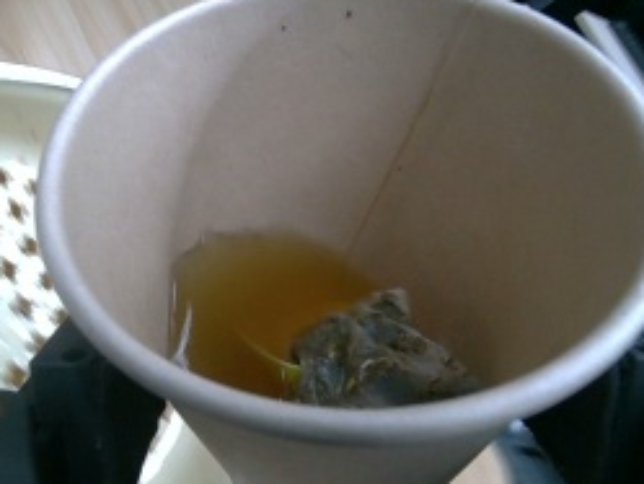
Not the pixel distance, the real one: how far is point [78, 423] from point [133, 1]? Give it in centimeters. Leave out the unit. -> 41.8
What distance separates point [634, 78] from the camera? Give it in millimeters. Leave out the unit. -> 1488
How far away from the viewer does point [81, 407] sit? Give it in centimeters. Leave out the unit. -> 6.3
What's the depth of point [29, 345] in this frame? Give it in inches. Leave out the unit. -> 6.0
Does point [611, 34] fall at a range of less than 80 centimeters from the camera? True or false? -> False.
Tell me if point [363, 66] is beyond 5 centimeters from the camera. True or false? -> True.
